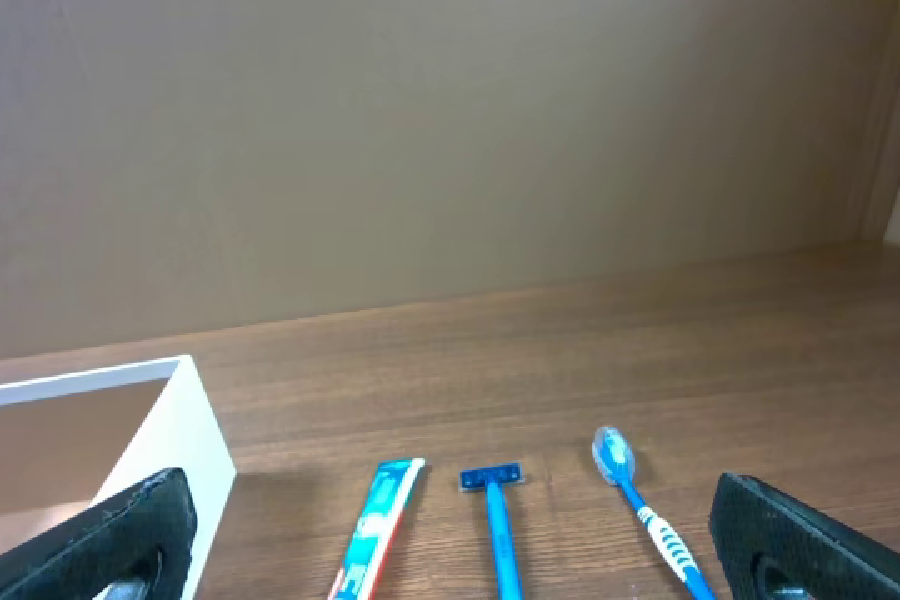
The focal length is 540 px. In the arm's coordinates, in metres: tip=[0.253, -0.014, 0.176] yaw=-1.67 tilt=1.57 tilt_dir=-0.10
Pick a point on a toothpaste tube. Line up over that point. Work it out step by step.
Toothpaste tube: at (395, 474)
Going straight down, the gripper lands: below the image
Offset right in the image ≈ -0.069 m
Offset up in the image ≈ 0.204 m
Image right, in the arm's axes = (cos(yaw), sin(yaw)) = (cos(-1.67), sin(-1.67)) = (-0.099, -0.995)
Image up, in the arm's axes = (-sin(yaw), cos(yaw)) = (0.995, -0.099)
Move = offset right × image right + offset up × image up = -0.069 × (-0.099, -0.995) + 0.204 × (0.995, -0.099) = (0.210, 0.048) m
New position = tip + move = (0.253, -0.014) + (0.210, 0.048) = (0.463, 0.034) m
Distance to move = √(0.210² + 0.048²) = 0.215 m
Lined up before the move (within 0.02 m)? 0.215 ≥ 0.02, so no
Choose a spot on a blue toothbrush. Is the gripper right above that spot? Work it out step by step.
Blue toothbrush: at (614, 457)
Going straight down, the gripper lands: below the image
Offset right in the image ≈ 0.073 m
Offset up in the image ≈ 0.197 m
Image right, in the arm's axes = (cos(yaw), sin(yaw)) = (cos(-1.67), sin(-1.67)) = (-0.099, -0.995)
Image up, in the arm's axes = (-sin(yaw), cos(yaw)) = (0.995, -0.099)
Move = offset right × image right + offset up × image up = 0.073 × (-0.099, -0.995) + 0.197 × (0.995, -0.099) = (0.189, -0.092) m
New position = tip + move = (0.253, -0.014) + (0.189, -0.092) = (0.442, -0.106) m
Distance to move = √(0.189² + (-0.092)²) = 0.210 m
Lined up (within 0.02 m)? 0.210 ≥ 0.02, so no
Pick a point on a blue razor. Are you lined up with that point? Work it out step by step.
Blue razor: at (489, 477)
Going straight down, the gripper lands: below the image
Offset right in the image ≈ -0.007 m
Offset up in the image ≈ 0.198 m
Image right, in the arm's axes = (cos(yaw), sin(yaw)) = (cos(-1.67), sin(-1.67)) = (-0.099, -0.995)
Image up, in the arm's axes = (-sin(yaw), cos(yaw)) = (0.995, -0.099)
Move = offset right × image right + offset up × image up = -0.007 × (-0.099, -0.995) + 0.198 × (0.995, -0.099) = (0.198, -0.013) m
New position = tip + move = (0.253, -0.014) + (0.198, -0.013) = (0.451, -0.027) m
Distance to move = √(0.198² + (-0.013)²) = 0.198 m
Lined up (within 0.02 m)? 0.198 ≥ 0.02, so no
